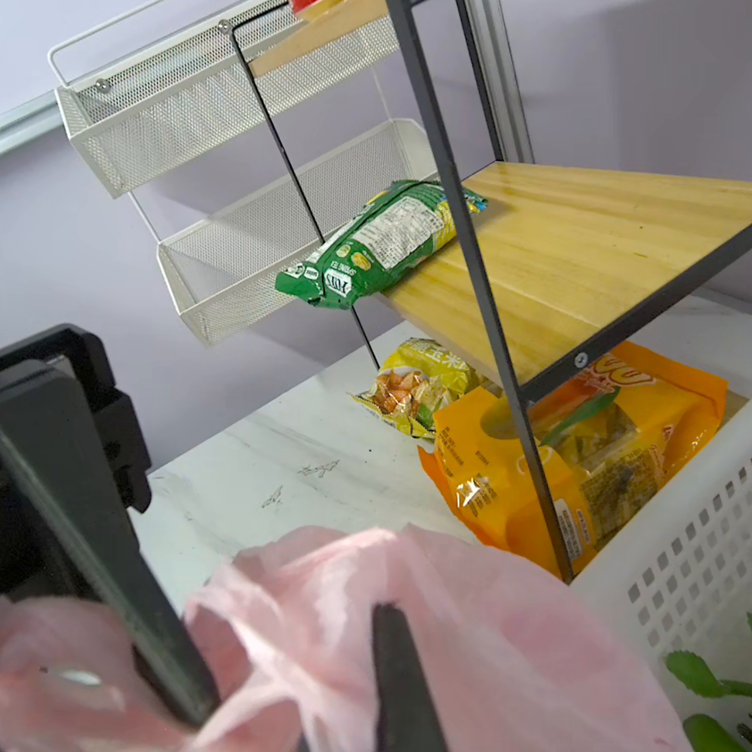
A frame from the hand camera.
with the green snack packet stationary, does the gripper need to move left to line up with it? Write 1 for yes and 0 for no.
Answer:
0
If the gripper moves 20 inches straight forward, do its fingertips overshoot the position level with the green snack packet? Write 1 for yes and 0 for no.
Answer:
1
